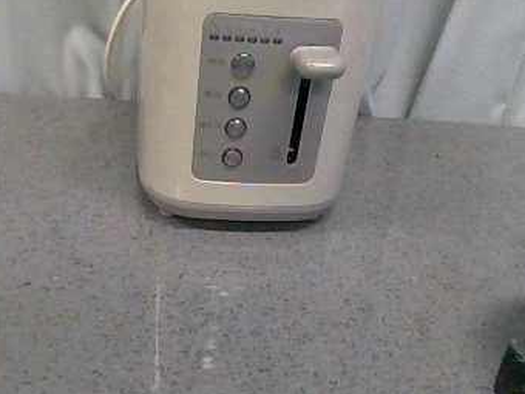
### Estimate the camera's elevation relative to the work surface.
24.4 centimeters

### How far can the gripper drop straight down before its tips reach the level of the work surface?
17.3 centimeters

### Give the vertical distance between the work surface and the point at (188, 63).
12.8 centimeters

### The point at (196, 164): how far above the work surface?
6.0 centimeters

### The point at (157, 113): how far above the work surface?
9.0 centimeters

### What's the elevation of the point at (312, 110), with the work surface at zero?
10.2 centimeters

